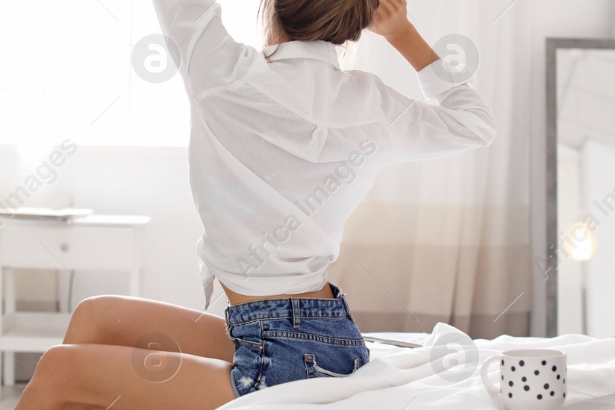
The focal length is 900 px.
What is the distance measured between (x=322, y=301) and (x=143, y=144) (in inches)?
86.3

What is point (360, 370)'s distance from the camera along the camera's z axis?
1.34 metres

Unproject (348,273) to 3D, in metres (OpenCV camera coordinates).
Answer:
(0.15, 0.25, 3.33)

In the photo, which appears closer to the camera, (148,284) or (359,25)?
(359,25)

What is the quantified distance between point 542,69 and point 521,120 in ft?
0.71

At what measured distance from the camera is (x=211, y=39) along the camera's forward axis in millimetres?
1278

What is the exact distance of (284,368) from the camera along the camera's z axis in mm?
1288

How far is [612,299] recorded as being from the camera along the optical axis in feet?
10.7

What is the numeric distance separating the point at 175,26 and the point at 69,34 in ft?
7.24

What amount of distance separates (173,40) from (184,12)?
0.14 ft

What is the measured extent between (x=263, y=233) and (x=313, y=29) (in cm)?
32

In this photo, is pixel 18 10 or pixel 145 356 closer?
pixel 145 356

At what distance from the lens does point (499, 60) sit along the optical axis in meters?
3.33

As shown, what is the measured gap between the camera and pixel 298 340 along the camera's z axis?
131 cm

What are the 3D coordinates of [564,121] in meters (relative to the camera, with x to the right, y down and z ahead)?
(0.94, -0.31, 3.29)

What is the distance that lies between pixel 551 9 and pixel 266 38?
2320mm

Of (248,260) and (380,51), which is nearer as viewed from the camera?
(248,260)

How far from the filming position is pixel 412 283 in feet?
10.8

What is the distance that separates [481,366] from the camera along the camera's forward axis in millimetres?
1415

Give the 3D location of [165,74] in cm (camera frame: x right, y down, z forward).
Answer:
(-54, -49, 340)

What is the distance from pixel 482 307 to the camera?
11.0 feet
